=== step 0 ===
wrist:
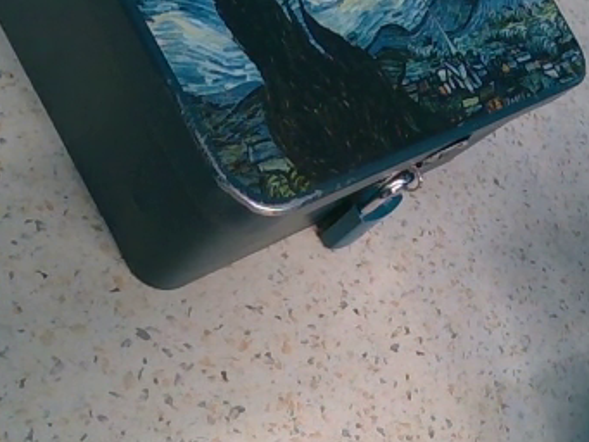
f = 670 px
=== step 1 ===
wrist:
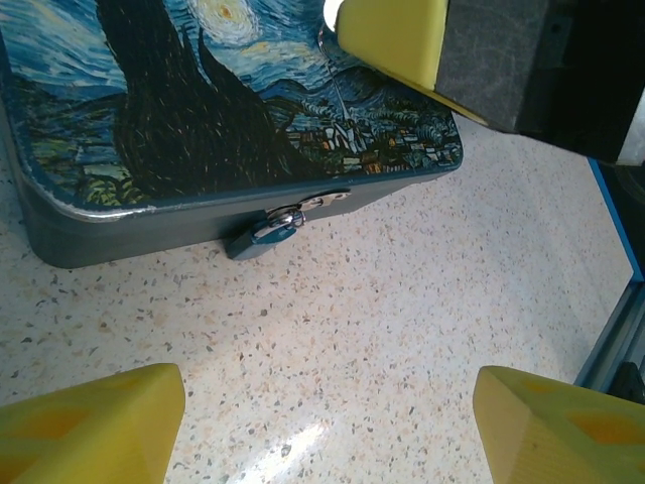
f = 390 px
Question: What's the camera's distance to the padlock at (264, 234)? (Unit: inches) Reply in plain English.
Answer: Seen from the camera, the padlock at (264, 234) lies at a depth of 6.3 in.

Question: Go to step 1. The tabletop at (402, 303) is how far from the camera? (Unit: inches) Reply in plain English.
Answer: From where the picture was taken, the tabletop at (402, 303) is about 9.7 in away.

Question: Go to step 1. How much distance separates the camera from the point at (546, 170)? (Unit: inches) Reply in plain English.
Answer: From the lens, the point at (546, 170) is about 17.3 in away.

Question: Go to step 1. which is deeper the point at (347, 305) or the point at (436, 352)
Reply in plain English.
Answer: Between the point at (347, 305) and the point at (436, 352), the one lying at greater depth is the point at (436, 352).

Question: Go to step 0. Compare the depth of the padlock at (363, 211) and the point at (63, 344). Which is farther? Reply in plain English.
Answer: Of the pair the padlock at (363, 211) and the point at (63, 344), the one farther out is the padlock at (363, 211).

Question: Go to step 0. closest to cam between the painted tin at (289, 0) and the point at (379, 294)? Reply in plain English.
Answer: For the painted tin at (289, 0) versus the point at (379, 294), closer to the camera is the painted tin at (289, 0).

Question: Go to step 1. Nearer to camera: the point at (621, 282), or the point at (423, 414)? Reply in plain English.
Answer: Of the point at (621, 282) and the point at (423, 414), the camera is closer to the point at (423, 414).

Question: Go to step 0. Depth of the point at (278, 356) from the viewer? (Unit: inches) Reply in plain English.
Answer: In camera coordinates, the point at (278, 356) has a depth of 9.0 in.

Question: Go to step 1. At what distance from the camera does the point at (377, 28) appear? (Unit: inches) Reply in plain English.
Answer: Looking through the camera, the point at (377, 28) is about 5.0 in away.

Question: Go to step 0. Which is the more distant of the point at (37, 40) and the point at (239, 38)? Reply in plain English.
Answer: Between the point at (37, 40) and the point at (239, 38), the greater distance from the camera belongs to the point at (37, 40).

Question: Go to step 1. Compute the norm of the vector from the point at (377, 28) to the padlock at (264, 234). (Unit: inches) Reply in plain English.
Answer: distance from the point at (377, 28) to the padlock at (264, 234) is roughly 3.4 in

